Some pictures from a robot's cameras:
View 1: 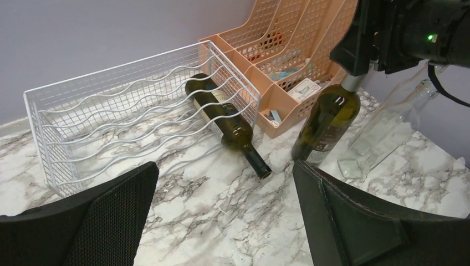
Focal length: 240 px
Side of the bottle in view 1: right.
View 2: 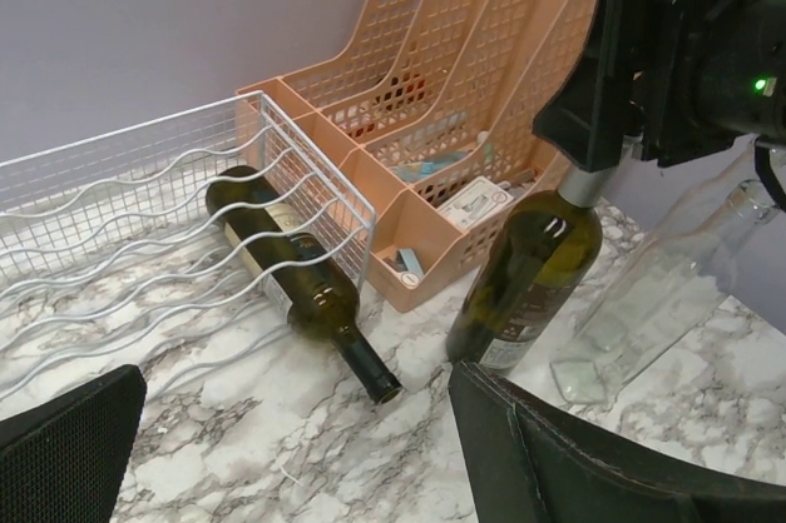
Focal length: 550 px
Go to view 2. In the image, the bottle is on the right.
